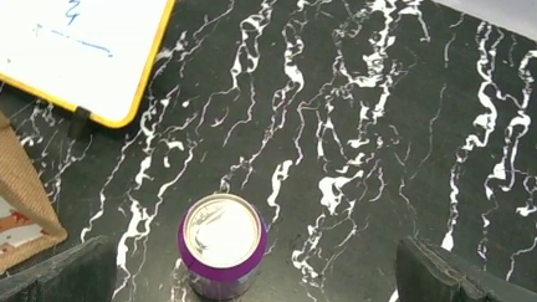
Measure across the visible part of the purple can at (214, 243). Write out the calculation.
Physical span ≈ 6.2 cm
Opposite edges: (179, 228), (259, 264)
Span in pixels = √((259 − 179)² + (264 − 228)²) = 88 px
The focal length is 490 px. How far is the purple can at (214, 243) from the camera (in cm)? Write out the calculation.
Distance = focal length × physical span / span in pixels = 490 × 6.2 / 88 = 34.5 cm
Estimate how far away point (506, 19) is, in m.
0.593
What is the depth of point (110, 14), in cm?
43.6
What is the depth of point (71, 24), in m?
0.442
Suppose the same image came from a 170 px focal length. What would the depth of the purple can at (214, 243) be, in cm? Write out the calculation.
Distance = focal length × physical span / span in pixels = 170 × 6.2 / 88 = 12.0 cm
